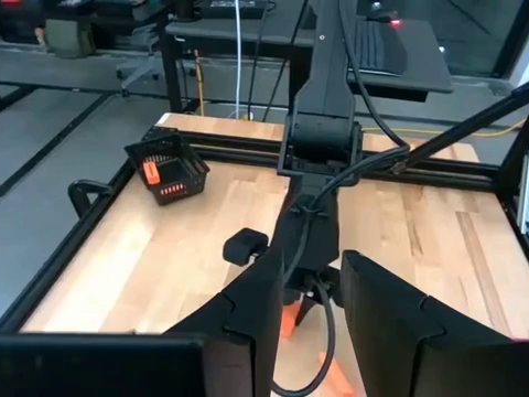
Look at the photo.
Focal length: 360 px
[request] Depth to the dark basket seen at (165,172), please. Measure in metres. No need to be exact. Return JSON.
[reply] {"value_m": 0.71}
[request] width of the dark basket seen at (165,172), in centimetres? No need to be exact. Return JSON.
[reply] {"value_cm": 11}
